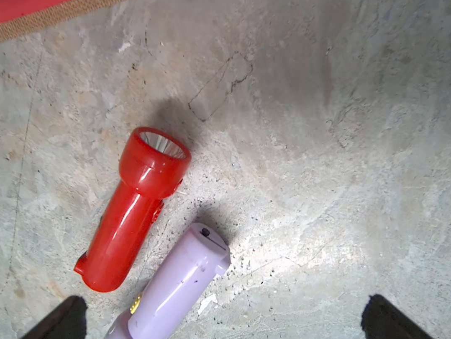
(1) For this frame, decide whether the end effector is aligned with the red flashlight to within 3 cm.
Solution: no
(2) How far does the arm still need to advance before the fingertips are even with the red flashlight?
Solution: 9.4 cm
